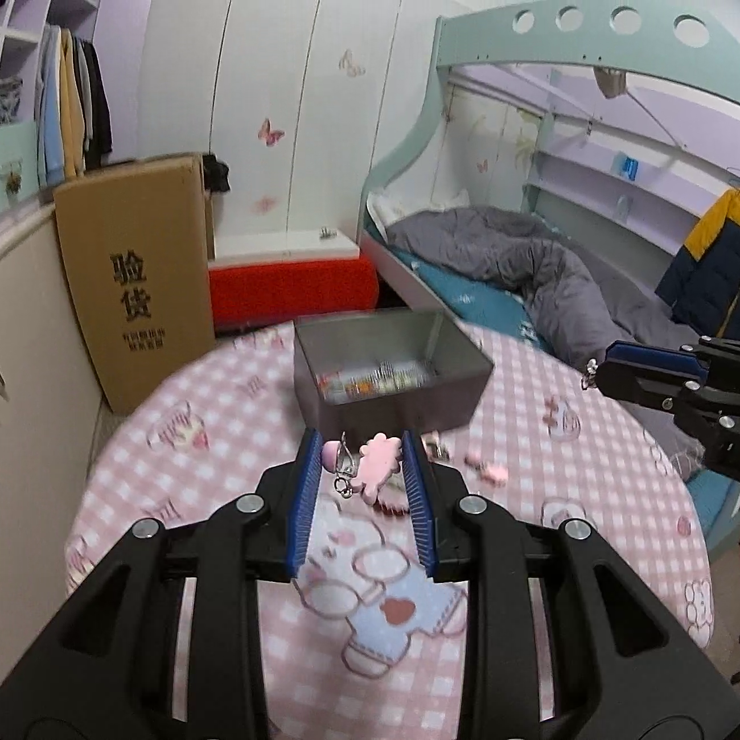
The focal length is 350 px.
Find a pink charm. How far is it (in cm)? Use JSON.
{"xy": [380, 456], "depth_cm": 12.7}
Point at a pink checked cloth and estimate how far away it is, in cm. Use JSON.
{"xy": [361, 641], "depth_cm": 15.1}
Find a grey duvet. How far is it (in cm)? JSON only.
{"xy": [582, 304], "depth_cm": 85.3}
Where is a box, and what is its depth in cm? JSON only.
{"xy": [133, 235], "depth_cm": 77.2}
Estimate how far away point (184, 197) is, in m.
0.778
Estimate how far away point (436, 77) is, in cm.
135.7
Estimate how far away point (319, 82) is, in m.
1.252
